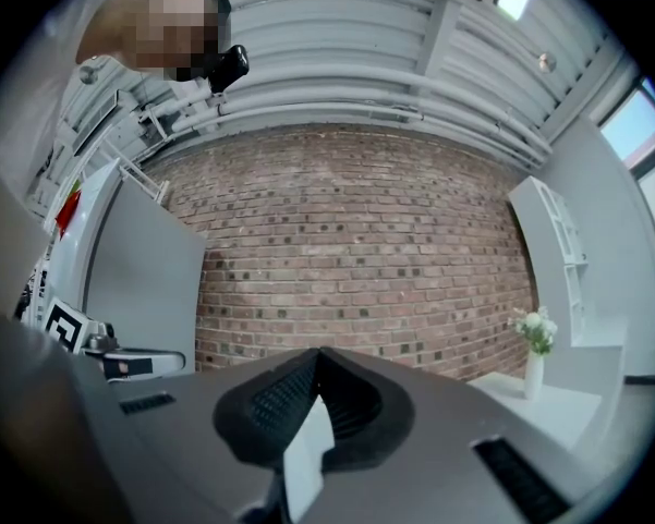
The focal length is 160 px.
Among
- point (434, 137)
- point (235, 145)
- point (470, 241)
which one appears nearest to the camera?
point (470, 241)

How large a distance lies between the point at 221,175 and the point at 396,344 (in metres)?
1.41

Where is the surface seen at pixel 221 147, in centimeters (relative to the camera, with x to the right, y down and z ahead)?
(-82.9, -91.2, 100.9)

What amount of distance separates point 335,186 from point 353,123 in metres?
0.73

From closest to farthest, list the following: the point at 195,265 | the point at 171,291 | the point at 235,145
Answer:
the point at 171,291, the point at 195,265, the point at 235,145

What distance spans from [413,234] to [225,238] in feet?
3.27

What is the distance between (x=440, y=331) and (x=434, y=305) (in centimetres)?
13.2

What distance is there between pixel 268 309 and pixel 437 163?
145.0cm

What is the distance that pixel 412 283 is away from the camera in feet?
2.41

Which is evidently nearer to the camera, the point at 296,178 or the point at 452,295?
the point at 452,295

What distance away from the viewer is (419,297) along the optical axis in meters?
0.71

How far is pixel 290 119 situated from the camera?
107.5 centimetres

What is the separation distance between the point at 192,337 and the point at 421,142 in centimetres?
193.4

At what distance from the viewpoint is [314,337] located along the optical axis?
2.185 ft

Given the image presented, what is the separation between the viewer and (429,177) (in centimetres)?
93.5

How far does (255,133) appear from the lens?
1.05 m

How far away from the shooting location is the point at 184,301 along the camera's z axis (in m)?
0.55

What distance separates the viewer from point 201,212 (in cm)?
83.1

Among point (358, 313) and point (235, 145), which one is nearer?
point (358, 313)

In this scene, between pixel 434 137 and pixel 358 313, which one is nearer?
pixel 358 313

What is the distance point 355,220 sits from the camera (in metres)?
0.82

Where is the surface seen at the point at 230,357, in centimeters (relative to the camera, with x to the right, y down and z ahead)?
(-44.3, 44.2, 62.4)

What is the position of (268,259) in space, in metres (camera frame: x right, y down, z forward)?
(-0.281, -0.011, 0.758)
